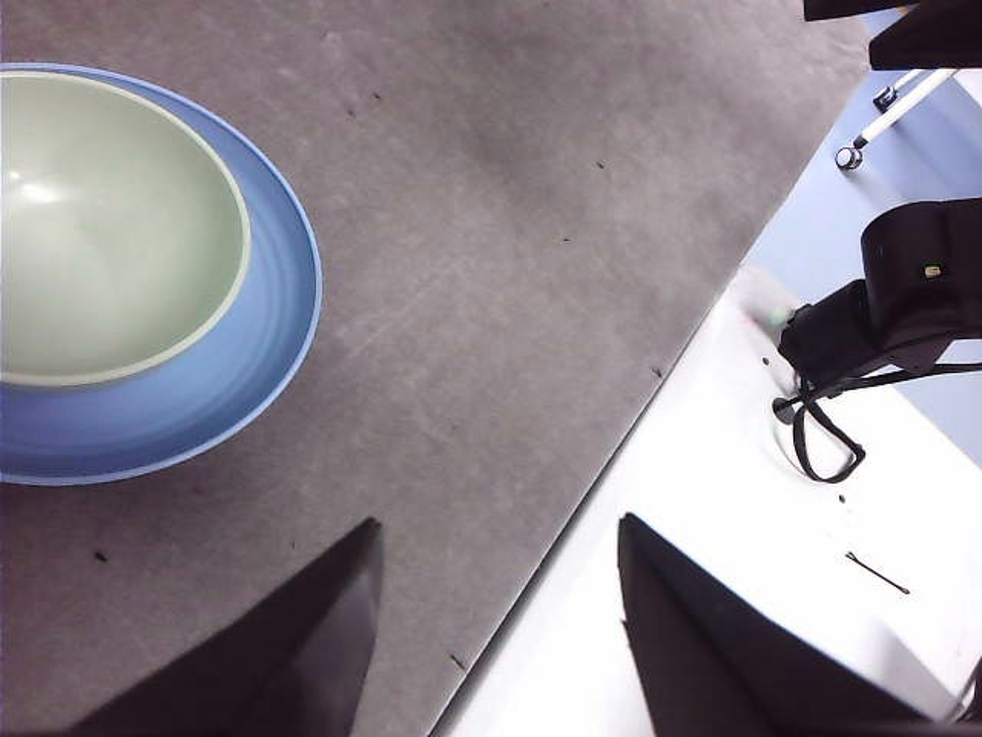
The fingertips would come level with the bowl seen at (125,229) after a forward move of 7.6 inches.
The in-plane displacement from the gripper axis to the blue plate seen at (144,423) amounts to 5.3 inches left and 1.5 inches down.
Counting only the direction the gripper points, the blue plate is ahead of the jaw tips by 5.2 inches.
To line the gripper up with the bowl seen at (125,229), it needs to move 6.3 inches left.
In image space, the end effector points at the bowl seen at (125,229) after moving up.
